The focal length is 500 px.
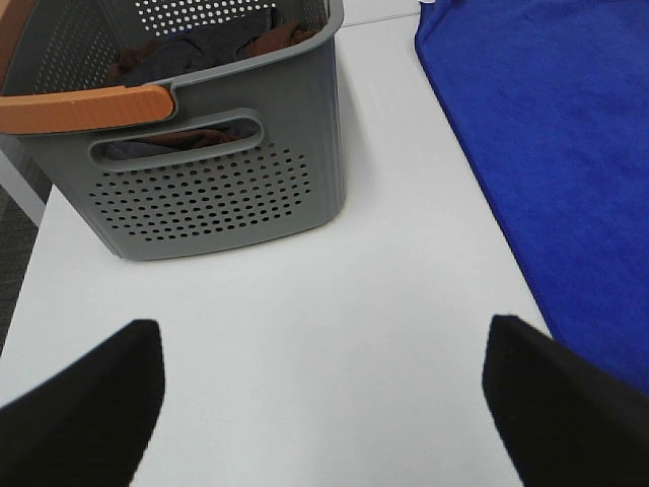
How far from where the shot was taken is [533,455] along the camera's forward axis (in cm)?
9.9

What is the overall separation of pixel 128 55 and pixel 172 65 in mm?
84

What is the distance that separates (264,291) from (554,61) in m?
0.436

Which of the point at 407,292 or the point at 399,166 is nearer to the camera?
the point at 407,292

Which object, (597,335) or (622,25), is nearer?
(597,335)

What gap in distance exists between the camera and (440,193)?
18.87 inches

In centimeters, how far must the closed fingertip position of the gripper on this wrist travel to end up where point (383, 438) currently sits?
25.3

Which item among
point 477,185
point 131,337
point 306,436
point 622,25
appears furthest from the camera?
point 622,25

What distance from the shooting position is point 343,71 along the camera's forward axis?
0.628 metres

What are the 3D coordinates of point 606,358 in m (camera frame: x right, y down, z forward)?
(0.203, 0.098, 0.360)

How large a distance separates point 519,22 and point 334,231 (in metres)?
0.406

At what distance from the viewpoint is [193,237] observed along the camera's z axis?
43.5 centimetres

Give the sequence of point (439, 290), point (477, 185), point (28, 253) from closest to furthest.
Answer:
1. point (439, 290)
2. point (477, 185)
3. point (28, 253)

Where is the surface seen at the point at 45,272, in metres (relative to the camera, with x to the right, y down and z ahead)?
(-0.260, 0.048, 0.473)

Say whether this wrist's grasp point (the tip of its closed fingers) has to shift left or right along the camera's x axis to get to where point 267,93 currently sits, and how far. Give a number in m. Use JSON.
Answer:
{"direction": "left", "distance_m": 0.037}

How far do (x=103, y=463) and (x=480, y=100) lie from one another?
546 mm

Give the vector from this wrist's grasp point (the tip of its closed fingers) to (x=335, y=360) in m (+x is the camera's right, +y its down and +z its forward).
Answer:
(0.010, 0.074, 0.261)

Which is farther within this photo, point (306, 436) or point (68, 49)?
point (68, 49)

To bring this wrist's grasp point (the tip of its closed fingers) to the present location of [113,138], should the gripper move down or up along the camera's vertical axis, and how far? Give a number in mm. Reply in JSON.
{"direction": "up", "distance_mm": 87}

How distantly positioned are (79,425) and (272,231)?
368mm

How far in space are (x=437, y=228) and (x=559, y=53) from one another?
1.014 feet

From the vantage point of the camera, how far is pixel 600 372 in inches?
3.59

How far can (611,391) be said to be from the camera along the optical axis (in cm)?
8.5

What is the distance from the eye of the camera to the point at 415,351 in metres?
0.380

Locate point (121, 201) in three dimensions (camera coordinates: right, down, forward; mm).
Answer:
(-157, -16, 393)

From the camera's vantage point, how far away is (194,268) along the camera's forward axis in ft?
1.493

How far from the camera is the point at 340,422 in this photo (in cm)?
35.2
